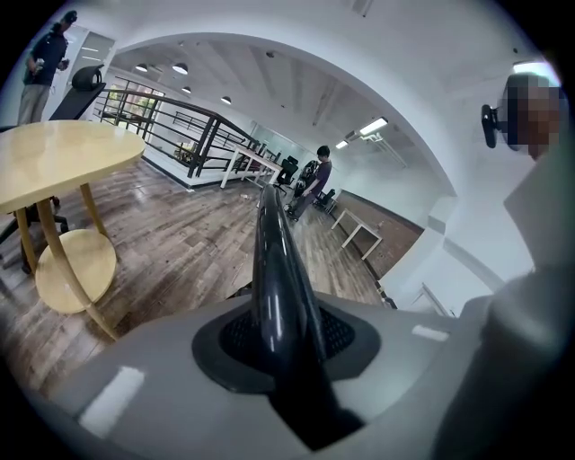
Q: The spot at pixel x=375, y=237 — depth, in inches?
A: 121.3 inches
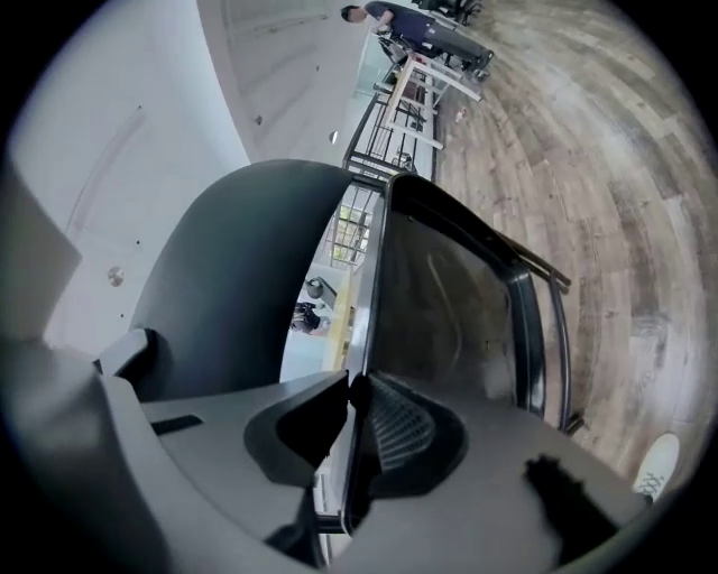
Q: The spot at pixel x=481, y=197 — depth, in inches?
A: 35.3 inches
